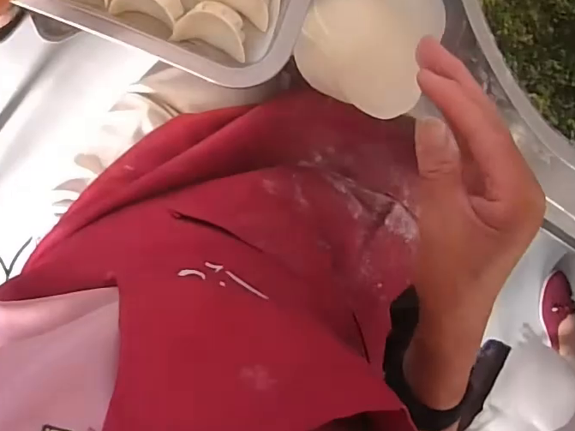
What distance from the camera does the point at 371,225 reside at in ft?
1.573

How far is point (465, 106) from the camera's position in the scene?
9.74 inches

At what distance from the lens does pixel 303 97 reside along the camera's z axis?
49.5cm

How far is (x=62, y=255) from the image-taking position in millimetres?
360

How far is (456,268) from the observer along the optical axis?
25.7 centimetres

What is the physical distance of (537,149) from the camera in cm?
41.6

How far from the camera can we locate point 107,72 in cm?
84.1
